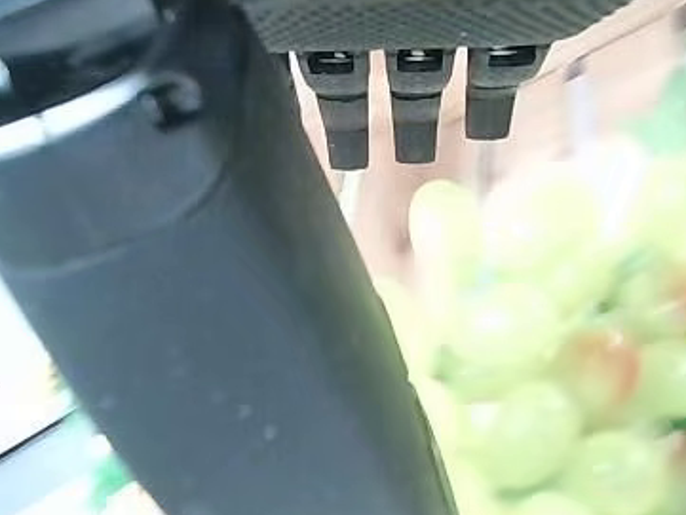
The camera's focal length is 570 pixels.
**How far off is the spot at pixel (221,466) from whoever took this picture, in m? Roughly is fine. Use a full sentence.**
Measured from the camera, the spot at pixel (221,466) is 0.07m away.

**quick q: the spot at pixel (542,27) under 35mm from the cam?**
no

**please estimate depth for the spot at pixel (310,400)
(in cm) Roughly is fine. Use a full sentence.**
Relative to the camera, the spot at pixel (310,400) sits at a depth of 7cm.

